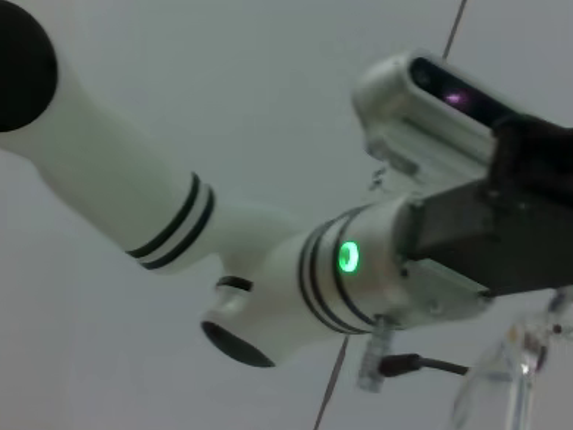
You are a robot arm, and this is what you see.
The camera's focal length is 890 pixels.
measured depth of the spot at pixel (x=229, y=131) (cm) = 76.8
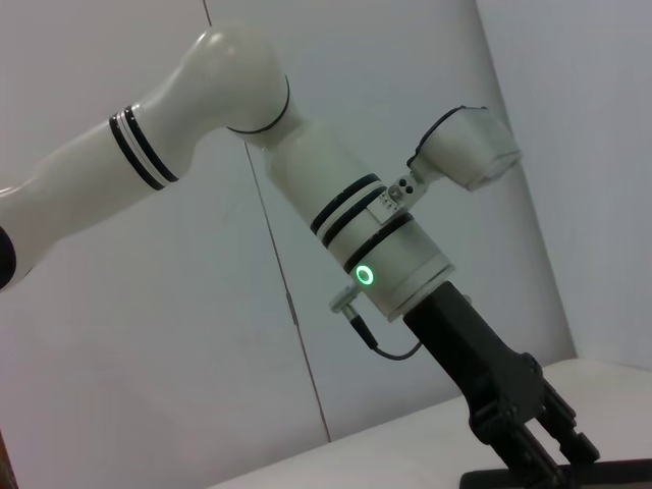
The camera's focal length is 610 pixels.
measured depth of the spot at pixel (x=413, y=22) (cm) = 85.4
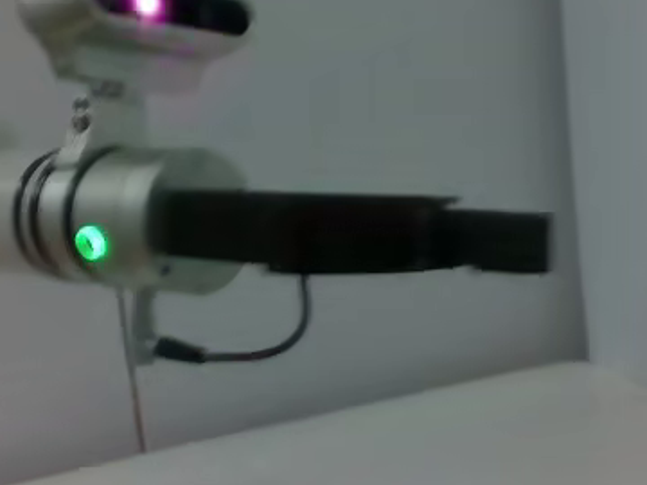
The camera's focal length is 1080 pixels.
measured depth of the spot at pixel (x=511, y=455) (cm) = 73.7
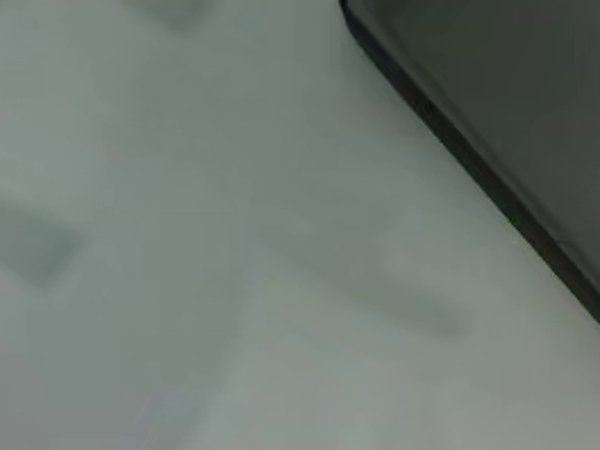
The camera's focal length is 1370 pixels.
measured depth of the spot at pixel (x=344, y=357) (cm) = 30.7
